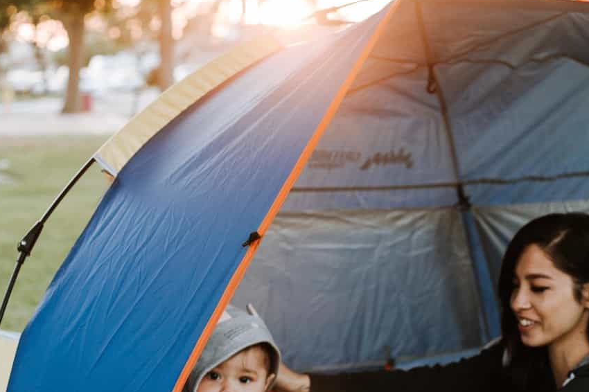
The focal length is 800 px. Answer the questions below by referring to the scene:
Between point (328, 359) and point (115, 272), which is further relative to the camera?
point (328, 359)

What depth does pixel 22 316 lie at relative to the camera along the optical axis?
5.36 metres

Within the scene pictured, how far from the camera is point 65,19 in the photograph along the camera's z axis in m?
20.6

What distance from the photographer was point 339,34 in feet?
7.54

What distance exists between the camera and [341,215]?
349 centimetres

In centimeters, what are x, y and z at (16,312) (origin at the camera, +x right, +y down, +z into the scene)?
(-190, 80, 543)

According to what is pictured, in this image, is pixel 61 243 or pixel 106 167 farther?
pixel 61 243

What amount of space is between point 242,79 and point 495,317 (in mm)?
1775

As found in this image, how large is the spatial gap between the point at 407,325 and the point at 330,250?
0.50 m

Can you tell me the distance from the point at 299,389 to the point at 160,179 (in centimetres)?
76

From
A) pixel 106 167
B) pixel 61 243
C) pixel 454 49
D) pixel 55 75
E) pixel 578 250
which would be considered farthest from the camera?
pixel 55 75

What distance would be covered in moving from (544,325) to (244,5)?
11.6 metres

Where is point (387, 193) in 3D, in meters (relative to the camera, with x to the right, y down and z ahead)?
(0.42, -0.01, 3.55)

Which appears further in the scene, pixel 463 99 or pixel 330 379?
pixel 463 99

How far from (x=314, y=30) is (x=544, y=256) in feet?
3.99

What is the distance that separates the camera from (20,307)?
555 centimetres

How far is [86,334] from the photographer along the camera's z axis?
1.99 metres

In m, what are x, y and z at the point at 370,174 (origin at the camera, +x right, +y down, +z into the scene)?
(0.33, -0.10, 3.52)

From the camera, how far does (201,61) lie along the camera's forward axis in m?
30.6

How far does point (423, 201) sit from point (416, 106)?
0.44 meters

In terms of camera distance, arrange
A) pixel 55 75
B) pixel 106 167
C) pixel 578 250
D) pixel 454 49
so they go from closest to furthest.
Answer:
pixel 578 250
pixel 106 167
pixel 454 49
pixel 55 75

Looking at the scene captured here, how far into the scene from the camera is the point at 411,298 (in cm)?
357

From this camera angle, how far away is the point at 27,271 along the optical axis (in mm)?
6537
